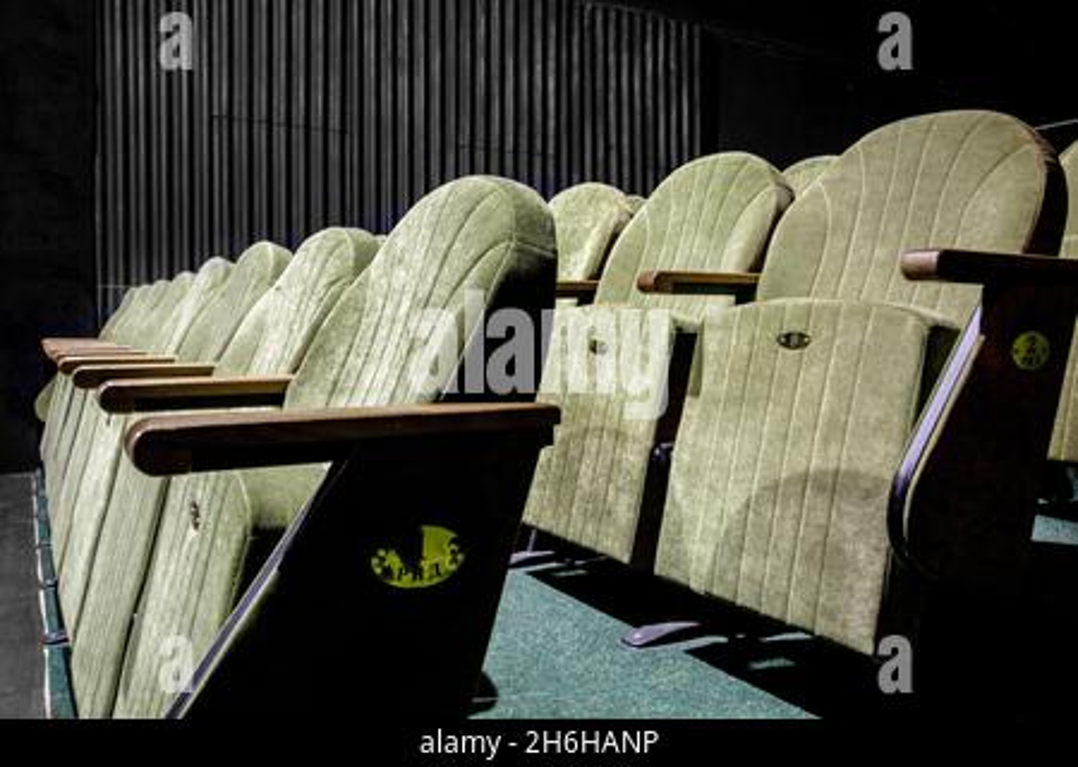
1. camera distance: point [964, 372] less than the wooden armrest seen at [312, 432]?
No.
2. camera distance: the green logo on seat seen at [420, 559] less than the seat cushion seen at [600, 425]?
Yes.
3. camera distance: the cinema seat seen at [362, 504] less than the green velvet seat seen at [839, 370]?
Yes.
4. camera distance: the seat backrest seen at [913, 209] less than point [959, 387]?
No.
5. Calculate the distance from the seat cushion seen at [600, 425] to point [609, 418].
0.029 meters.
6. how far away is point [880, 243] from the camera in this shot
2.486 meters.
